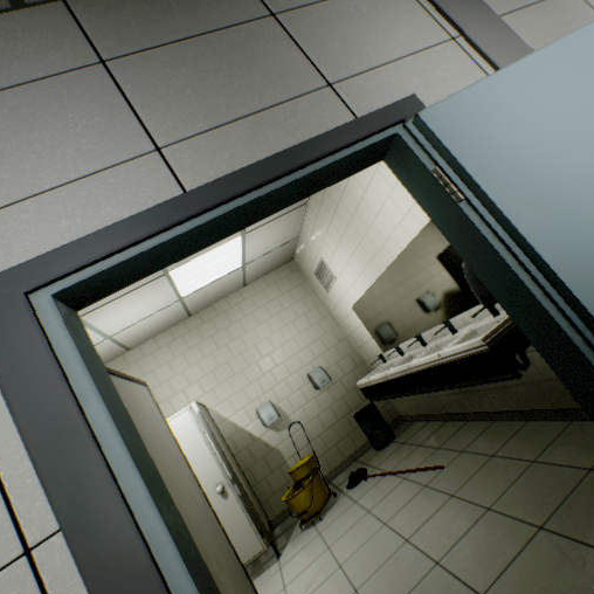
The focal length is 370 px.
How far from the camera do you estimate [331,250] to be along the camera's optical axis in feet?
16.8

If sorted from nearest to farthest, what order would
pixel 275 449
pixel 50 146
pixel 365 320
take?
pixel 50 146
pixel 365 320
pixel 275 449

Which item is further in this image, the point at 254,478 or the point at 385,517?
the point at 254,478

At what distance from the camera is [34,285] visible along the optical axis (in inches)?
47.3

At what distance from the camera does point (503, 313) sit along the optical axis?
2673 millimetres

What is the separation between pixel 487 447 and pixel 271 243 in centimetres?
364

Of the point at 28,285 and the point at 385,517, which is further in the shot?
the point at 385,517

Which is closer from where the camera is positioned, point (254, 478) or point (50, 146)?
point (50, 146)

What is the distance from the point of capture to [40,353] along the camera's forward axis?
3.76 feet

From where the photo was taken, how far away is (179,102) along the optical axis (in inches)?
59.2

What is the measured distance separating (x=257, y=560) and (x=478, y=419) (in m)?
3.13

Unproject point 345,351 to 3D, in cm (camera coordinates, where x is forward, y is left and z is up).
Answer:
(641, -85, -90)

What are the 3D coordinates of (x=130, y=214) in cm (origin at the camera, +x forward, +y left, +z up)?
(133, 58, 29)

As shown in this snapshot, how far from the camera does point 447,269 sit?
3.20 metres

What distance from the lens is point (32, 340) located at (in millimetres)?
1155

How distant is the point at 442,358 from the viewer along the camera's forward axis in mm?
2916

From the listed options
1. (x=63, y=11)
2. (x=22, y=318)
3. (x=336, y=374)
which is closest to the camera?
(x=22, y=318)

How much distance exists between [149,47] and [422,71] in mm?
1264

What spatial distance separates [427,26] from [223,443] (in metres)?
5.16

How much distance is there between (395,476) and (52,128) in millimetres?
4337

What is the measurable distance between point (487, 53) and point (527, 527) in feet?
8.70

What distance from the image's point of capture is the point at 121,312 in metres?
4.63

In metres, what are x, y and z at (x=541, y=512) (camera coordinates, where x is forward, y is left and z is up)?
(2.22, -1.45, -1.27)
